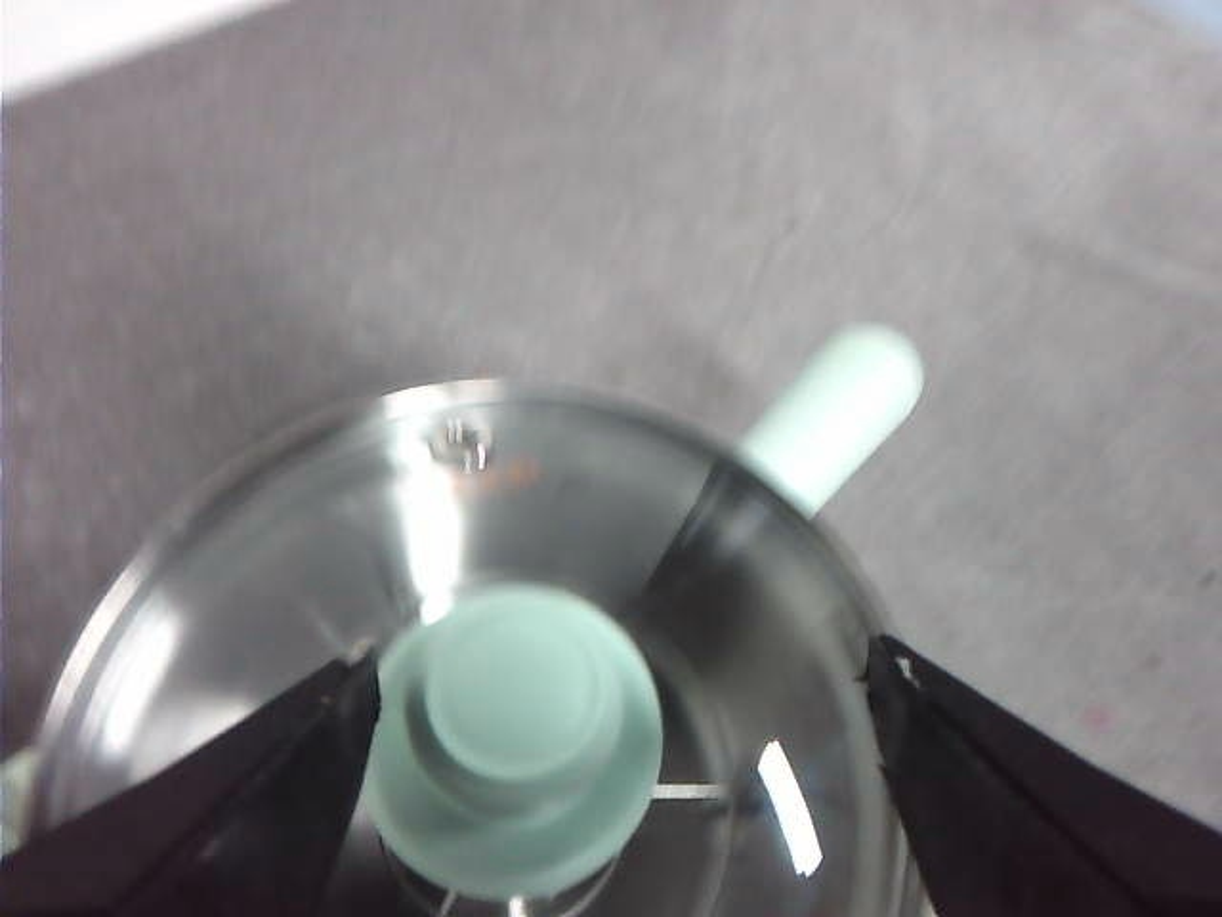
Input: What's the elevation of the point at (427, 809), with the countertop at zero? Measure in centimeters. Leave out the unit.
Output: 16.9
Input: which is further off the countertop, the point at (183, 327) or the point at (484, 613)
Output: point at (484, 613)
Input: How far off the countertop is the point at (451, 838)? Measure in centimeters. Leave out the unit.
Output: 16.7
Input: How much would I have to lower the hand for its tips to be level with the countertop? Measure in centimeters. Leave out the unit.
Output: 18.8
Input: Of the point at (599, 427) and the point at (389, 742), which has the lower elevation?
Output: point at (599, 427)
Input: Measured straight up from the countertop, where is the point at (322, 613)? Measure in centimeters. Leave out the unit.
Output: 12.4
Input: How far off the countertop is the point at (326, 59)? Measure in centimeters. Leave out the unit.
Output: 0.0
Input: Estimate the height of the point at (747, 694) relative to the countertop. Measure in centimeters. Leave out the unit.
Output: 11.7
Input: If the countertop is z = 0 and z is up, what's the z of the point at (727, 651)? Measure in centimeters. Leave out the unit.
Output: 11.8
